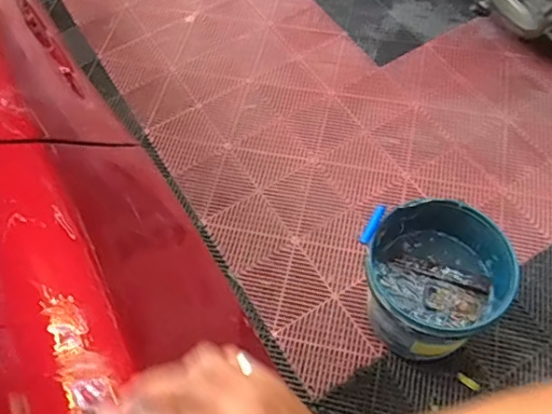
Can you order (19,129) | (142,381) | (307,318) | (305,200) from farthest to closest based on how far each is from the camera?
(305,200) > (307,318) > (19,129) > (142,381)

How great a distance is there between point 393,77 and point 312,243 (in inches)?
27.76

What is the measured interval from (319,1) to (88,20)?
91.1 centimetres

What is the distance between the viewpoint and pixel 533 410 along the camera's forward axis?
1.176ft

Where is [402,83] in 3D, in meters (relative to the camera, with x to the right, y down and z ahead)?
(0.436, -0.427, 1.867)

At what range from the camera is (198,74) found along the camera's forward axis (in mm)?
1964

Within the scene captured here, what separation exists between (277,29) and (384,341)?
4.038ft

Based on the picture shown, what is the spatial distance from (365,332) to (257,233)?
422 mm

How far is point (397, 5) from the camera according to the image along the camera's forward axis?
215.3 centimetres

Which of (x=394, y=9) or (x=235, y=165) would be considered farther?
(x=394, y=9)

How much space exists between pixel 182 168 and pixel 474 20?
3.910 ft

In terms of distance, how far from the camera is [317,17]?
81.73 inches

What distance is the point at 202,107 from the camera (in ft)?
6.131

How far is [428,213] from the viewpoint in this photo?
4.172 ft

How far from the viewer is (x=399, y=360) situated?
54.81 inches

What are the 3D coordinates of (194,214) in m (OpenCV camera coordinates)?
(-0.248, 0.024, 1.659)

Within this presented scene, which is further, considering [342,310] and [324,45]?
[324,45]

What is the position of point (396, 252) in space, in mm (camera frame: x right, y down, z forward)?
(296, 111, 1326)

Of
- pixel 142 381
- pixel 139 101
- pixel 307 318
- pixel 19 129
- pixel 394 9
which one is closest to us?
pixel 142 381

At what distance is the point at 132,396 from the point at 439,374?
1177 mm

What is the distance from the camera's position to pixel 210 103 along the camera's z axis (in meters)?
1.883

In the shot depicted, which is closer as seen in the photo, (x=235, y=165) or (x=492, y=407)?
(x=492, y=407)

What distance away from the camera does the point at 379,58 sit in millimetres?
2021
